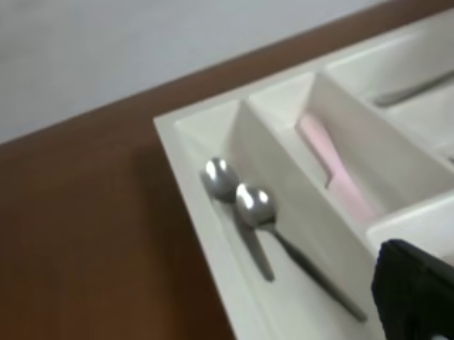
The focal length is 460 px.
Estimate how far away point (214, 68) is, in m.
0.647
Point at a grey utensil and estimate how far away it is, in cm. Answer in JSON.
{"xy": [219, 175], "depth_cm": 41.5}
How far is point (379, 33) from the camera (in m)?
0.597
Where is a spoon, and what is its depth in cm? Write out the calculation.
Position in the image: (258, 211)
Edge pixels: (237, 187), (366, 316)
Size in the image = √((366 - 237)² + (316 - 187)²) = 182 px
Real size ≈ 13.3 cm
Distance from the camera = focal length · real size / size in the image = 460 · 13.3 / 182 = 33.6 cm
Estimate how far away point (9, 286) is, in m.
0.399
